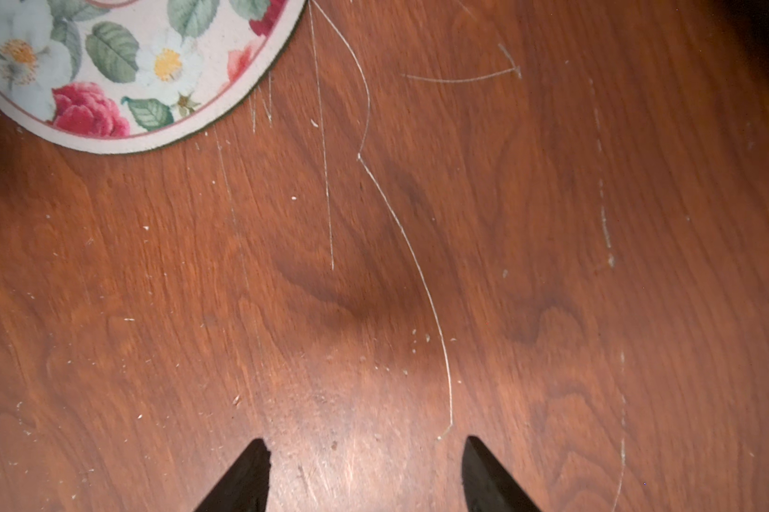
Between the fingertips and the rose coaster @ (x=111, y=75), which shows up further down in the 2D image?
the fingertips
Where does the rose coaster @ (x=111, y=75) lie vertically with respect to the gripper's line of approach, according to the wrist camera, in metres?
0.100 up
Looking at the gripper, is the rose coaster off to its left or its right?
left
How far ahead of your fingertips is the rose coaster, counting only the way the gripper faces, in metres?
0.091
